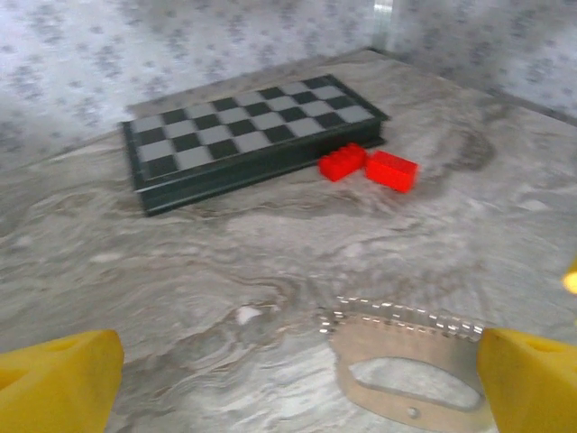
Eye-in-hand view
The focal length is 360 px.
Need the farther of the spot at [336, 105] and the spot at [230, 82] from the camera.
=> the spot at [230, 82]
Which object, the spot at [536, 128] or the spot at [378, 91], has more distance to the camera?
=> the spot at [378, 91]
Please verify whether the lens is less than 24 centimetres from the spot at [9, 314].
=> no
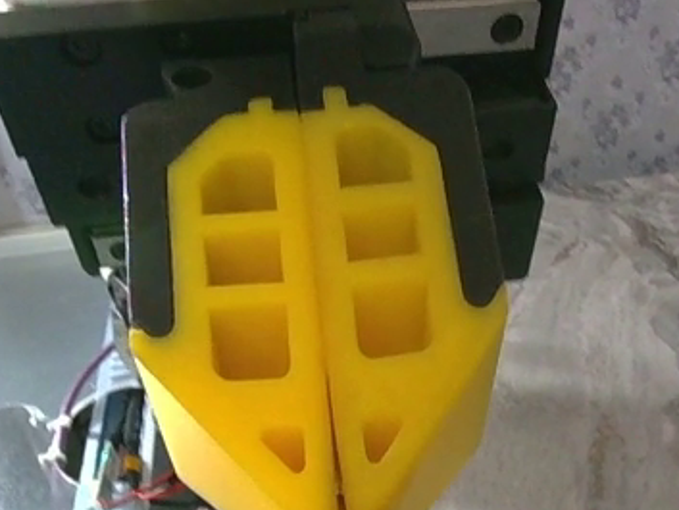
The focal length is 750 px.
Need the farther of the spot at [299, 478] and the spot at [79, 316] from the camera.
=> the spot at [79, 316]
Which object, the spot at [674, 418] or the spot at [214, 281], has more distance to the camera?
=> the spot at [674, 418]
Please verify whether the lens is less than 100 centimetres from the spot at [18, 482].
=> yes
